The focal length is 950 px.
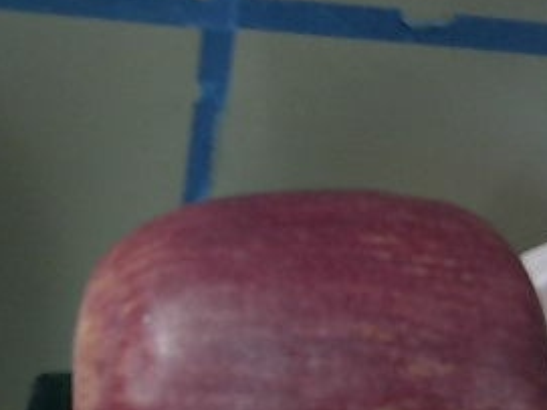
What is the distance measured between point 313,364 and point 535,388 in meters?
0.032

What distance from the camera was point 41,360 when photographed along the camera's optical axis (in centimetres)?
28.8

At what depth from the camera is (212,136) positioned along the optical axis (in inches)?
11.09

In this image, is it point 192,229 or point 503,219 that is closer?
point 192,229

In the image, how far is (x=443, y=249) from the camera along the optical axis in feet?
0.452

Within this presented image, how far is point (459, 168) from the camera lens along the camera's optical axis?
299 mm

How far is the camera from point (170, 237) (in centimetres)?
14.3

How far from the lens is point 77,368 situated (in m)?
0.144

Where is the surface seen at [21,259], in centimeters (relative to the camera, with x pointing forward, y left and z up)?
(28.0, 7.5, -1.6)

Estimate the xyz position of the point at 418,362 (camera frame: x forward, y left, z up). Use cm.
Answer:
(12.6, -1.9, -2.1)

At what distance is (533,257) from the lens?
27.5 cm

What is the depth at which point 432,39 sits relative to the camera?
0.287 meters

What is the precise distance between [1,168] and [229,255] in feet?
0.512

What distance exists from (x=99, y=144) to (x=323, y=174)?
6.9cm

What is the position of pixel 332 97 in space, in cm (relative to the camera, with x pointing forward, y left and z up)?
(28.5, -1.8, 3.2)

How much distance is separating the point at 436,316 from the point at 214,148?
0.161 meters

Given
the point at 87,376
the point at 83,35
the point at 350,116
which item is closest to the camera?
the point at 87,376

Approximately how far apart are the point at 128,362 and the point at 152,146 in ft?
0.504

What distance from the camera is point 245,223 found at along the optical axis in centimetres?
14.1

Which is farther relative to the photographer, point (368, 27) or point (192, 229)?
point (368, 27)

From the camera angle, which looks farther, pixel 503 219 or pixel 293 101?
pixel 503 219

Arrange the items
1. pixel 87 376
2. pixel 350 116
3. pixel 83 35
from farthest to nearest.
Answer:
pixel 350 116, pixel 83 35, pixel 87 376

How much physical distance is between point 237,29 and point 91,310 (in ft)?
0.488
